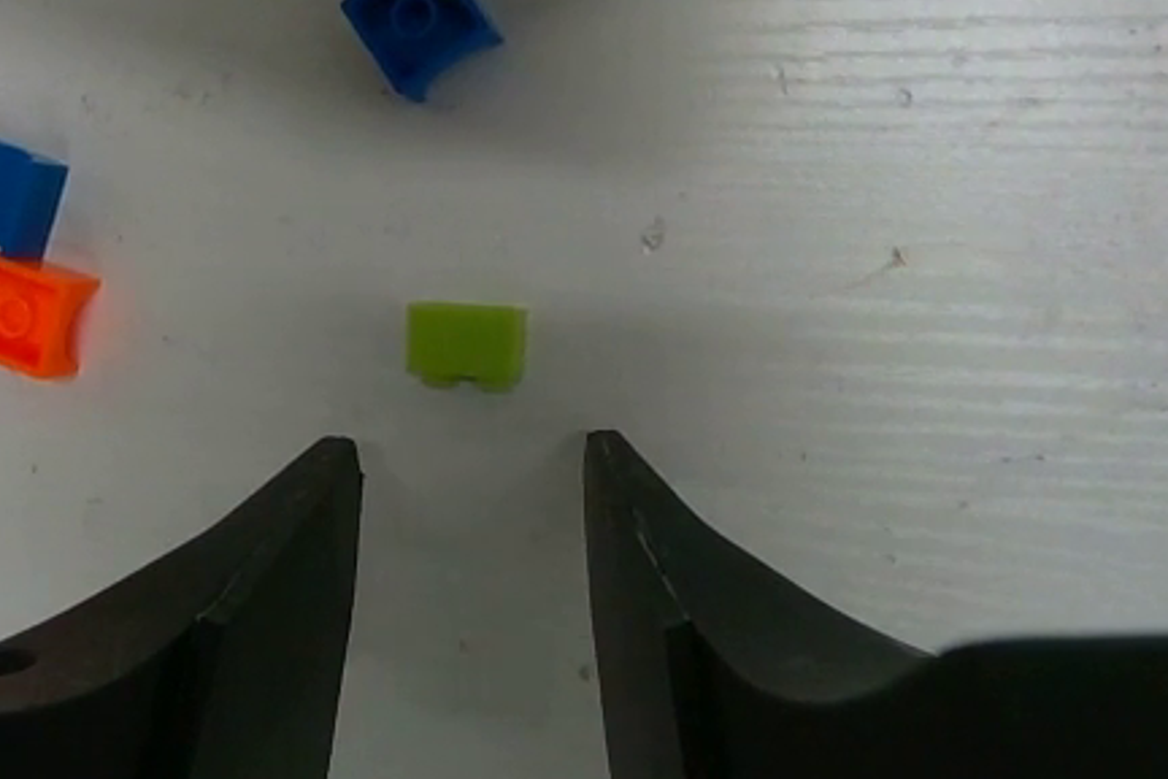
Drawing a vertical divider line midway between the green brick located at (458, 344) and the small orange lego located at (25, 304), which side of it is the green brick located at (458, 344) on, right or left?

right

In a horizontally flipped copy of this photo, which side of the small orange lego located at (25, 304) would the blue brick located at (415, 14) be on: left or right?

left

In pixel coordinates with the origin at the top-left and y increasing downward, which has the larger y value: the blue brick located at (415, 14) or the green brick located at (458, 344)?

the green brick

